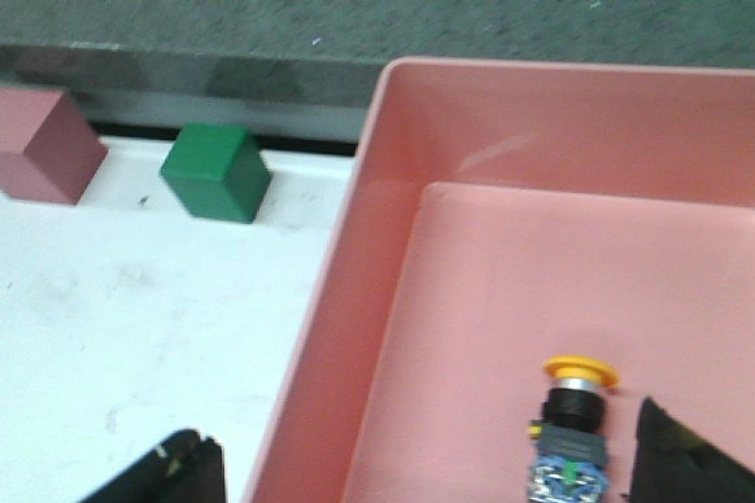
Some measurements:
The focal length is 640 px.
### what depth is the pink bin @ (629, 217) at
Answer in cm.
Seen from the camera, the pink bin lies at a depth of 40.7 cm.

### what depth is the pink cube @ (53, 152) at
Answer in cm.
Seen from the camera, the pink cube @ (53, 152) lies at a depth of 45.0 cm.

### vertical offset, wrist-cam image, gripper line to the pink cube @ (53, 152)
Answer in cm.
The up/down offset of the pink cube @ (53, 152) from the tool axis, in the gripper's own frame, is 0.7 cm up.

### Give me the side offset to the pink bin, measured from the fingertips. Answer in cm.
The lateral shift required before the jaws line up with the pink bin is 13.4 cm right.

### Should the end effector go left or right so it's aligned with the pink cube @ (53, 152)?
Measured against the claw, the pink cube @ (53, 152) lies left.

